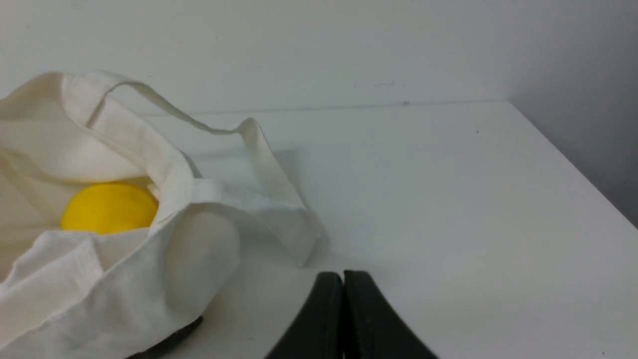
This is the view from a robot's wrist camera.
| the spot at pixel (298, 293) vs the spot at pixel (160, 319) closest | The spot at pixel (160, 319). |
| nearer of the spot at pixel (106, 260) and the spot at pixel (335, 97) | The spot at pixel (106, 260). |
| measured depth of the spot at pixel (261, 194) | 42.1 cm. |
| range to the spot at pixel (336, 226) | 37.9 cm. |
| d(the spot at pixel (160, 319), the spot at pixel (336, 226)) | 18.4 cm. |
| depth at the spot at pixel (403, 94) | 55.8 cm. |
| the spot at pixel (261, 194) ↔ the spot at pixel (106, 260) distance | 21.2 cm. |
